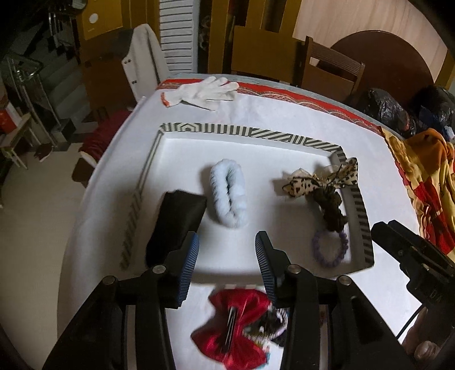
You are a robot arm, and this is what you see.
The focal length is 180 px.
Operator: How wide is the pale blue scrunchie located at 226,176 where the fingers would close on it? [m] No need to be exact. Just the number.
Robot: 0.04
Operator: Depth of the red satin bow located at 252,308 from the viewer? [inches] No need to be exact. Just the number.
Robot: 6
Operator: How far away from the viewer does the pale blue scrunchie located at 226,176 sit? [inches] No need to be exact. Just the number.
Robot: 8
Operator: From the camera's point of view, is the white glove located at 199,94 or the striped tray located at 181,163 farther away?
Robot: white glove
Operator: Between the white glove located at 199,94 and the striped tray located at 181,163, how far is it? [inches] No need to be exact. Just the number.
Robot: 8
